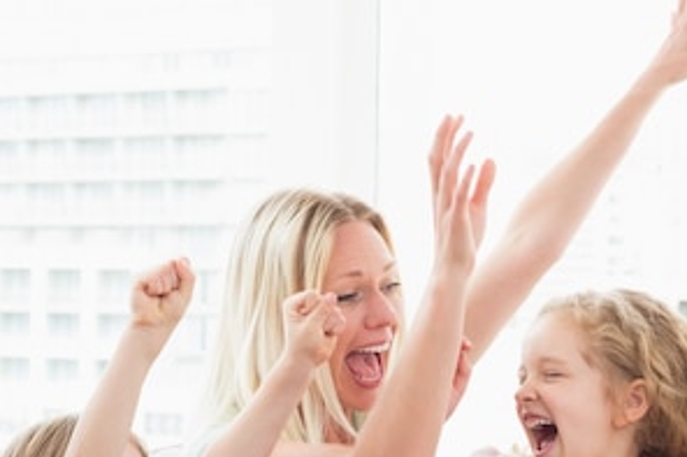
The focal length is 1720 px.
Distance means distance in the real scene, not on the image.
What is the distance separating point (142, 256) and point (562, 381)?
7.71 ft

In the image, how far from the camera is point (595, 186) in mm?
2567

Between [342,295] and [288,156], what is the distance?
6.03ft

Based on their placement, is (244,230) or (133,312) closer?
(133,312)

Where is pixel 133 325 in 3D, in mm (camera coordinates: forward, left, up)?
(1935, 237, -110)

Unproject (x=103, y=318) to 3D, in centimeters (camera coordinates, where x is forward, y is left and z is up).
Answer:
(452, 63, -24)

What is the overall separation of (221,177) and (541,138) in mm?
891

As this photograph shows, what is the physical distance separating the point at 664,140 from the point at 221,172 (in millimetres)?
1187

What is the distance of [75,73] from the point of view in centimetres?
459

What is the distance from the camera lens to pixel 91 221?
4532 mm

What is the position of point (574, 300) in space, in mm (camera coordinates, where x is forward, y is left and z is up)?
(2348, -313, -98)

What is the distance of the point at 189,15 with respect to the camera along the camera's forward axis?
4.48m

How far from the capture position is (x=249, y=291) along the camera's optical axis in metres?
2.29

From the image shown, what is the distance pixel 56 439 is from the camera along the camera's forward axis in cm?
214

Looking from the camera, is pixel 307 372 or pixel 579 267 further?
pixel 579 267

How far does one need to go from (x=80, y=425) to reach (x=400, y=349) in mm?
553

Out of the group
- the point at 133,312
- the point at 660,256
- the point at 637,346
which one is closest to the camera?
the point at 133,312

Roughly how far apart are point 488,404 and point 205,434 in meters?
1.84

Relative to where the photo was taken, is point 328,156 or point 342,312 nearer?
point 342,312

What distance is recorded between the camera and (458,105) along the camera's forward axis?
4100mm

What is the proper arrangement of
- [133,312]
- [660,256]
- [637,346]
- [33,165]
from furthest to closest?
[33,165] > [660,256] > [637,346] > [133,312]

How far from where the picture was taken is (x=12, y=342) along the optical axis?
4.58 m

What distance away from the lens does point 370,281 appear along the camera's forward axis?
7.48 ft
